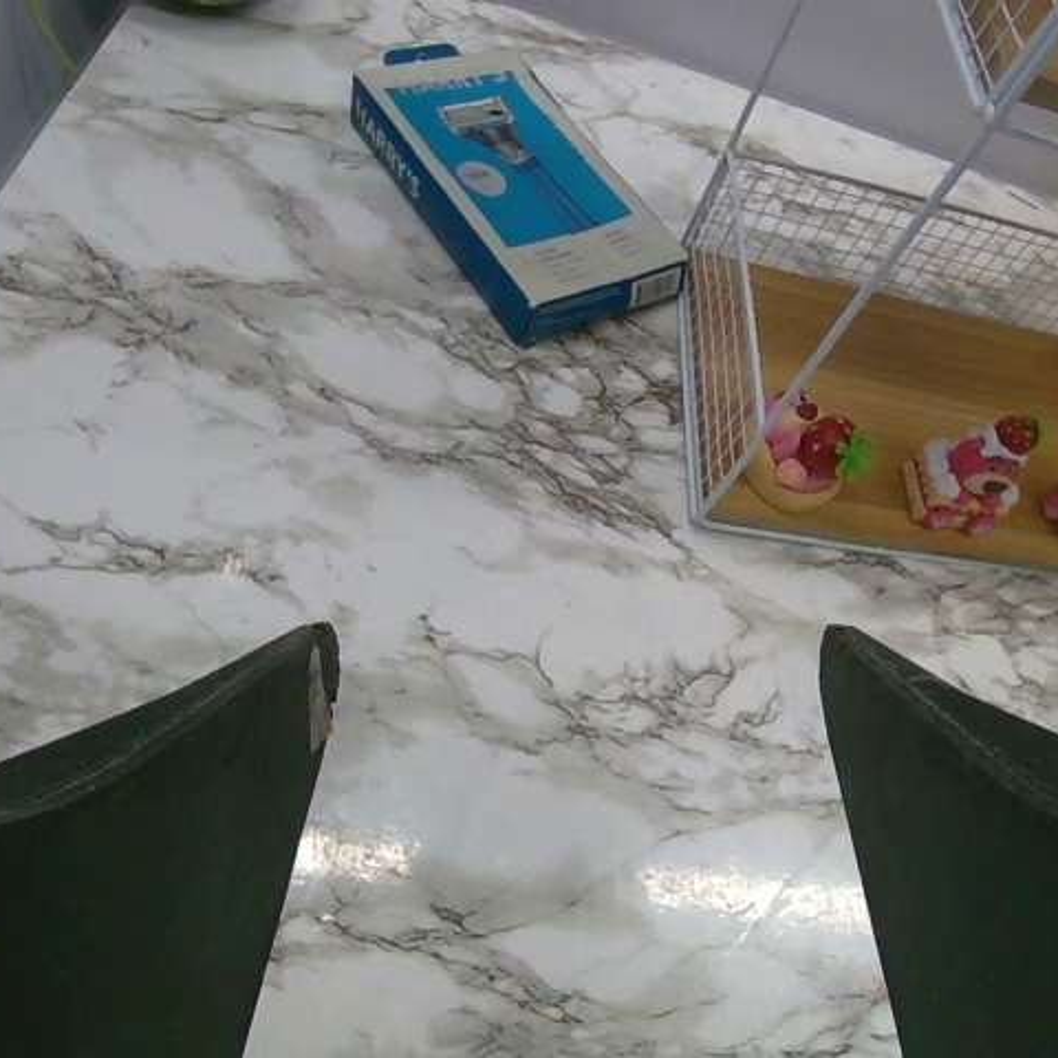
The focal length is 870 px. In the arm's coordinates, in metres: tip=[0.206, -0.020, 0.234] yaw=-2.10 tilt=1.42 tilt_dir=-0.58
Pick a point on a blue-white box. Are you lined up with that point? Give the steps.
Blue-white box: at (565, 252)
Going straight down, the gripper lands at: (429, 873)
Error right in the image ≈ 0.035 m
Error up in the image ≈ 0.316 m
Image right, in the arm's axes = (cos(yaw), sin(yaw)) = (cos(-2.10), sin(-2.10)) = (-0.505, -0.863)
Image up, in the arm's axes = (-sin(yaw), cos(yaw)) = (0.863, -0.505)
Move = error right × image right + error up × image up = 0.035 × (-0.505, -0.863) + 0.316 × (0.863, -0.505) = (0.255, -0.190) m
Goal = tip + move = (0.206, -0.020) + (0.255, -0.190) = (0.461, -0.210) m
Length of the move = √(0.255² + (-0.190)²) = 0.318 m
Lined up (within 0.02 m)? 0.318 ≥ 0.02, so no
